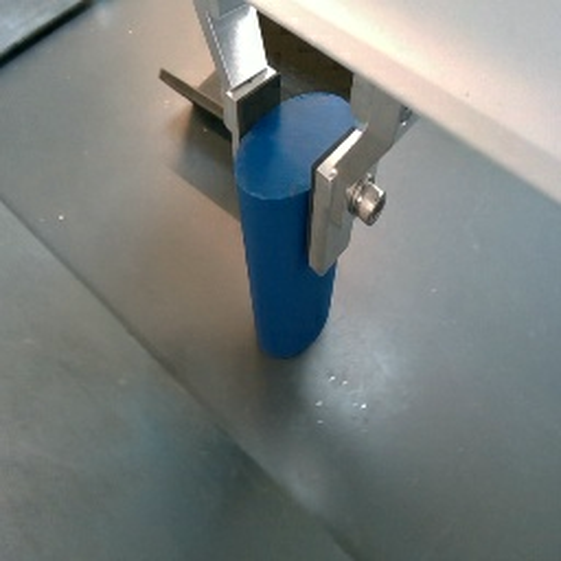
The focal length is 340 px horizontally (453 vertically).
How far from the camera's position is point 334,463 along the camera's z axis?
178mm

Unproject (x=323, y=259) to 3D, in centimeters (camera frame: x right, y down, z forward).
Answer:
(1.8, -0.6, 12.6)

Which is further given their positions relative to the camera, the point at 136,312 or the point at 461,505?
the point at 136,312

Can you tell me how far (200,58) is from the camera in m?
0.320

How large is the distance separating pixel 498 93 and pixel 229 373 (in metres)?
0.165

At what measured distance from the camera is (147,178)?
0.259m

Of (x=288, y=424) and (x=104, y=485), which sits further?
(x=288, y=424)

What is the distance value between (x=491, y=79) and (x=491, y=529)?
0.558 feet

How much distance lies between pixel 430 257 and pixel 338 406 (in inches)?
4.02

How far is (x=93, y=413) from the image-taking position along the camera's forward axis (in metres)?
0.144

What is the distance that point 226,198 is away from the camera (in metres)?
0.250

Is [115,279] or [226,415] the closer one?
[226,415]

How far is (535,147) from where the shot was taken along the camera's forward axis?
0.060 meters

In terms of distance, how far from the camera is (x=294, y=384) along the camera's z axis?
19.5 cm

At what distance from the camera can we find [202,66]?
314 mm

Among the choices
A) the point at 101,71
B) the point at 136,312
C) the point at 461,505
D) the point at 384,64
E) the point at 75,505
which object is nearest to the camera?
the point at 384,64

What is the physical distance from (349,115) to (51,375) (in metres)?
0.150

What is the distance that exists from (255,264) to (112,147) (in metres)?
0.194

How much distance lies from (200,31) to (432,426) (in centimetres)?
33.0

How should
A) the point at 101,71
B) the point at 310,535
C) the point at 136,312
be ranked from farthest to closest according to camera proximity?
1. the point at 101,71
2. the point at 136,312
3. the point at 310,535

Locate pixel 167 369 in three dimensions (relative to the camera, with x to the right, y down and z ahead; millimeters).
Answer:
(-62, 39, 199)

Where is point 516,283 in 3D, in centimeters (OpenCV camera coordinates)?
(15.7, 0.2, 22.0)

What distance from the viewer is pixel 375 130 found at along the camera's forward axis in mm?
98
